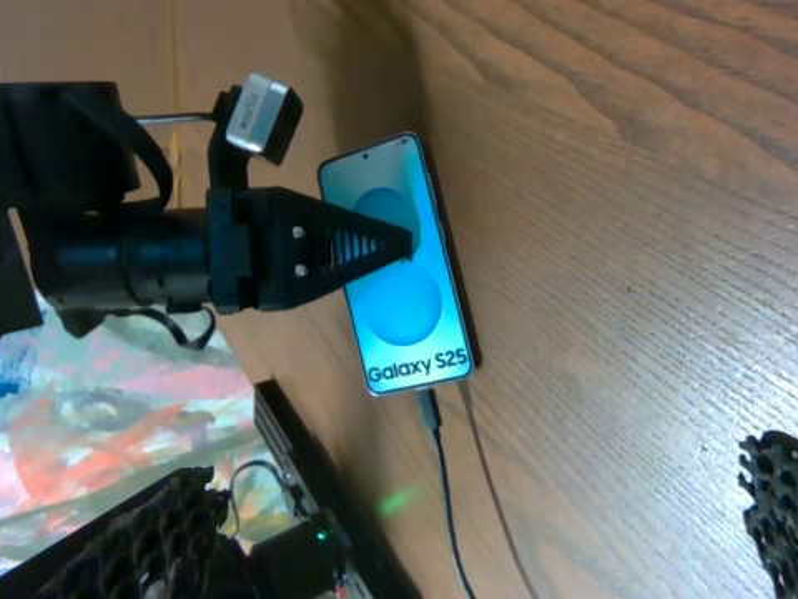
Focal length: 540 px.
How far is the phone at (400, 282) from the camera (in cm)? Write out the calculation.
True span ≈ 14.4 cm
Opposite edges: (368, 148), (425, 386)
Span in pixels = √((425 - 368)² + (386 - 148)²) = 245 px
Distance from the camera = focal length · true span / span in pixels = 540 · 14.4 / 245 = 31.7 cm
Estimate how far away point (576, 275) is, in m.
0.245
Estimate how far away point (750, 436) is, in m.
0.194
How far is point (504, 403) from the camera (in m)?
0.300
